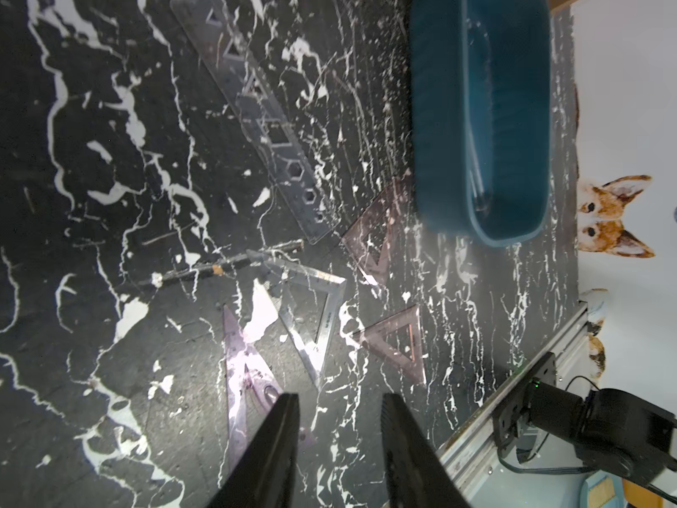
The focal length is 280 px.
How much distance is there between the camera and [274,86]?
0.194 meters

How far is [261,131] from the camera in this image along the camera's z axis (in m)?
0.190

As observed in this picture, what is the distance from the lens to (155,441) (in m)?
0.168

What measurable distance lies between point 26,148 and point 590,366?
0.906 meters

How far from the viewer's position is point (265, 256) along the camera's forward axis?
19.7 centimetres

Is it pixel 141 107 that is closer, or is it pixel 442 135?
pixel 141 107

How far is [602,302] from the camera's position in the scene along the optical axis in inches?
23.28

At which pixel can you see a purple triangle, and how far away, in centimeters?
[245,377], 19.4 centimeters

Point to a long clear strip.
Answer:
(262, 119)

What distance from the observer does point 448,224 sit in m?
0.252

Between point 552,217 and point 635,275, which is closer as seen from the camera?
point 552,217

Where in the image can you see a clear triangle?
(312,317)

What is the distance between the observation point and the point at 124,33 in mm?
147

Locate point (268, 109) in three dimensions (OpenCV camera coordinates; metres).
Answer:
(-0.047, -0.092, 0.192)

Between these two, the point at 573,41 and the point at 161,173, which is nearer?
the point at 161,173

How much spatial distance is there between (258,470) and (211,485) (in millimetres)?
170

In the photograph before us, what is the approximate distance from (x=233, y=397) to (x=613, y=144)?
0.728 m

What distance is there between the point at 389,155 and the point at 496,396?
1.184 feet

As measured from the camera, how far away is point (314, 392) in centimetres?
22.8

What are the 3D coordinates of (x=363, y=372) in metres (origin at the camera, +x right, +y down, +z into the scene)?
(0.022, 0.099, 0.255)
